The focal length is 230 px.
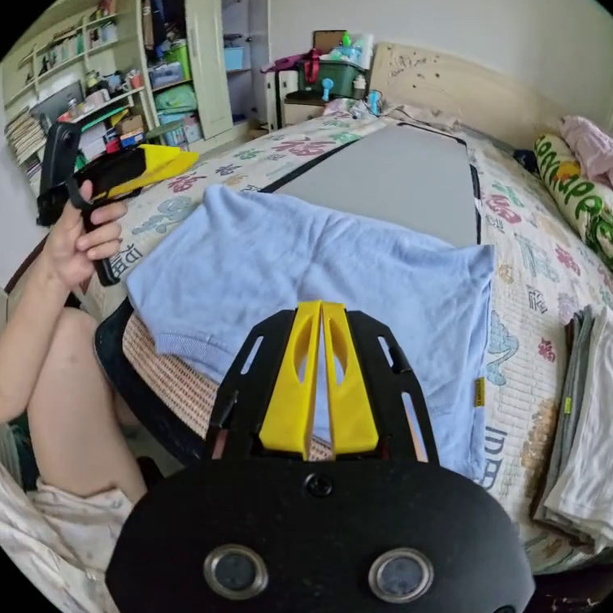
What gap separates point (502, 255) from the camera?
0.680 meters

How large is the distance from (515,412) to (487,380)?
0.406ft

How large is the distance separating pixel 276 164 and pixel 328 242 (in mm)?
788

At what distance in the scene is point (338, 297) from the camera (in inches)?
21.13

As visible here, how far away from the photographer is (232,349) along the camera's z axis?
47.6cm

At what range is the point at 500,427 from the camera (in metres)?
0.375

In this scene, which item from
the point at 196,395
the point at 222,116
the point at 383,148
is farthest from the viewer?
the point at 222,116

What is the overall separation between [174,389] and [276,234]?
1.627 ft

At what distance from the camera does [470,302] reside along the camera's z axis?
0.510 meters

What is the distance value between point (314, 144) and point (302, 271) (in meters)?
1.242

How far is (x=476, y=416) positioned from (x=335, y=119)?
2.563m

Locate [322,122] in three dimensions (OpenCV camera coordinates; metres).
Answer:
(0.118, -1.735, 1.772)

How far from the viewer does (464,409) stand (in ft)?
1.278

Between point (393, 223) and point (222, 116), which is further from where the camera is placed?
point (222, 116)

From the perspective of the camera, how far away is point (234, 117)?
11.781 feet

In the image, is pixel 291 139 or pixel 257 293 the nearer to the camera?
pixel 257 293

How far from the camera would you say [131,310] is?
1.902ft

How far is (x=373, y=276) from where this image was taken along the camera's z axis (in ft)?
1.858

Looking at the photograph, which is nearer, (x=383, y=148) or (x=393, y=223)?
(x=393, y=223)

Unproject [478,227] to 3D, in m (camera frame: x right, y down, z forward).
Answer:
(0.707, -0.335, 0.757)

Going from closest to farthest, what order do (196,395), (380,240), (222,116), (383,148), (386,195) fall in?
(196,395) < (380,240) < (386,195) < (383,148) < (222,116)

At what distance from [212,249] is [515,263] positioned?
3.591ft

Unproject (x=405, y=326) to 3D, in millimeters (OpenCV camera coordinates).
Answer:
(225, 45, 493)
